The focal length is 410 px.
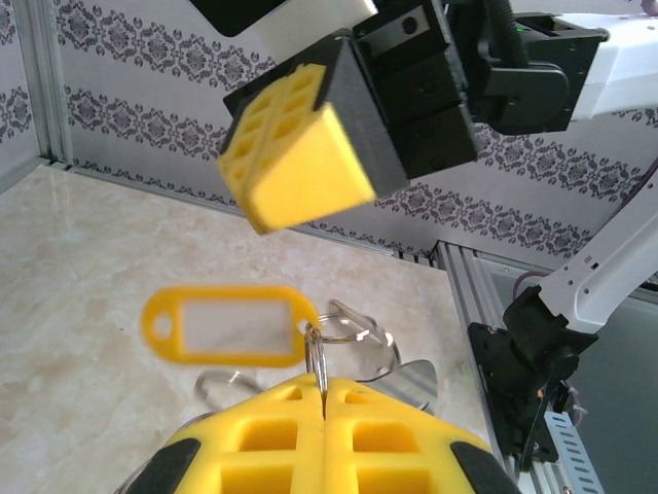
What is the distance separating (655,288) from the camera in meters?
0.795

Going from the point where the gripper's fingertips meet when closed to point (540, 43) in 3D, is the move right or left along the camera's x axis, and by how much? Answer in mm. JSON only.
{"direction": "right", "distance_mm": 118}

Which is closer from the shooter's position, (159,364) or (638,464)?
(159,364)

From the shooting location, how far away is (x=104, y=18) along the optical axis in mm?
605

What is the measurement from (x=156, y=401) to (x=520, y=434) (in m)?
0.413

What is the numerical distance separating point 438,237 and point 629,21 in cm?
54.6

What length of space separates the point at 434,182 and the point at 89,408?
1.973ft

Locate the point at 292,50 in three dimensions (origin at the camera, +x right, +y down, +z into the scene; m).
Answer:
(-0.013, -0.087, 0.176)

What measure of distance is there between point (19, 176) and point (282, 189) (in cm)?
69.4

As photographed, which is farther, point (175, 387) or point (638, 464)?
point (638, 464)

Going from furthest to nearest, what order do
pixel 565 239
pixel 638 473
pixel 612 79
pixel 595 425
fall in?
pixel 565 239 > pixel 595 425 > pixel 638 473 > pixel 612 79

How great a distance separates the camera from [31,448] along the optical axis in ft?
1.136

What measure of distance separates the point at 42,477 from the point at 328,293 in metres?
0.377

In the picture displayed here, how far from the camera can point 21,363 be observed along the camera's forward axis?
15.72 inches

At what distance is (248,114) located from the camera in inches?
6.04

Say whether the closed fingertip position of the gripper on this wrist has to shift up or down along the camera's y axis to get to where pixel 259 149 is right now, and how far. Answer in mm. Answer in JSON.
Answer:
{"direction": "up", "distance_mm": 66}

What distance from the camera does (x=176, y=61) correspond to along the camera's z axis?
24.92 inches

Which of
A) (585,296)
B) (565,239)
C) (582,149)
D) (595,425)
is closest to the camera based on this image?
(585,296)

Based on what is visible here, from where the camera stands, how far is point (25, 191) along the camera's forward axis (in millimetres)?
595

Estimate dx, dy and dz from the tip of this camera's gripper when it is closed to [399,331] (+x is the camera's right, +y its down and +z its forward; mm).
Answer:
(108, 80, 475)

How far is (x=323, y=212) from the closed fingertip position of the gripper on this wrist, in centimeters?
5.6

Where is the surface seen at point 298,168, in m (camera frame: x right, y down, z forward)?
(-0.007, -0.024, 0.120)

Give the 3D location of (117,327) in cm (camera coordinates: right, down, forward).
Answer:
(-23.3, 8.8, 45.9)

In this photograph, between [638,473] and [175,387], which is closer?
[175,387]

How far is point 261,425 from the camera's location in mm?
72

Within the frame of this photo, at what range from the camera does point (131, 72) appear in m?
0.648

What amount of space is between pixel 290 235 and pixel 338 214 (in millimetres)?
129
